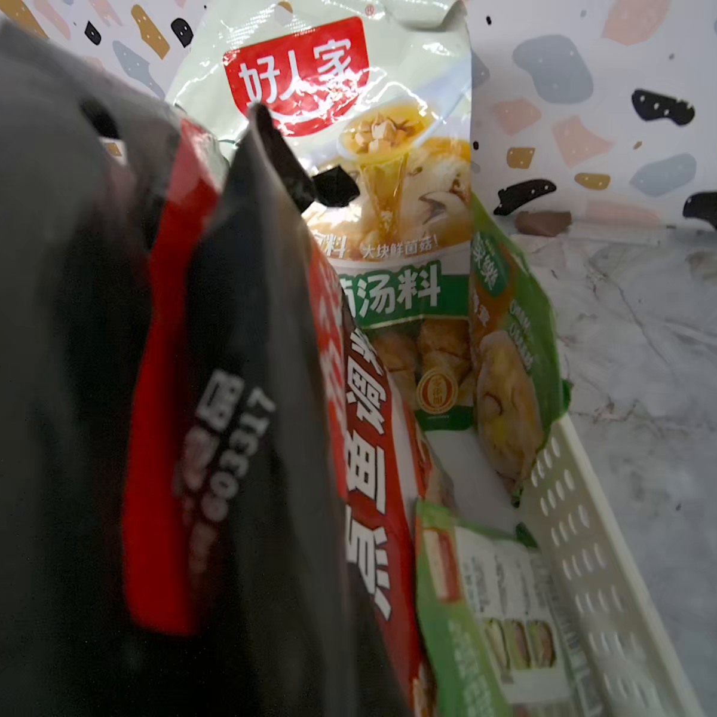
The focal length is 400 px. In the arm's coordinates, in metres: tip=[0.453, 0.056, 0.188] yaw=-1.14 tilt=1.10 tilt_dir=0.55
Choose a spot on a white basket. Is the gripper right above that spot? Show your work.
White basket: at (565, 511)
Going straight down, the gripper lands at: (400, 632)
Offset right in the picture ≈ 0.088 m
Offset up in the picture ≈ 0.043 m
Picture right, in the arm's axes = (cos(yaw), sin(yaw)) = (cos(-1.14), sin(-1.14)) = (0.418, -0.909)
Picture up, in the arm's axes = (-sin(yaw), cos(yaw)) = (0.909, 0.418)
Move = offset right · picture right + offset up · picture up = 0.088 · (0.418, -0.909) + 0.043 · (0.909, 0.418) = (0.076, -0.062) m
Target = tip + move = (0.453, 0.056) + (0.076, -0.062) = (0.529, -0.006) m
Length of the move = √(0.076² + (-0.062)²) = 0.098 m
Lined up (within 0.02 m)? 0.098 ≥ 0.02, so no
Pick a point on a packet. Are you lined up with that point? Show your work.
Packet: at (502, 638)
Going straight down, the gripper lands at: (400, 632)
Offset right in the picture ≈ 0.047 m
Offset up in the picture ≈ -0.005 m
Picture right, in the arm's axes = (cos(yaw), sin(yaw)) = (cos(-1.14), sin(-1.14)) = (0.418, -0.909)
Picture up, in the arm's axes = (-sin(yaw), cos(yaw)) = (0.909, 0.418)
Move = offset right · picture right + offset up · picture up = 0.047 · (0.418, -0.909) + (-0.005) · (0.909, 0.418) = (0.015, -0.045) m
Target = tip + move = (0.453, 0.056) + (0.015, -0.045) = (0.468, 0.011) m
Length of the move = √(0.015² + (-0.045)²) = 0.047 m
Lined up (within 0.02 m)? 0.047 ≥ 0.02, so no
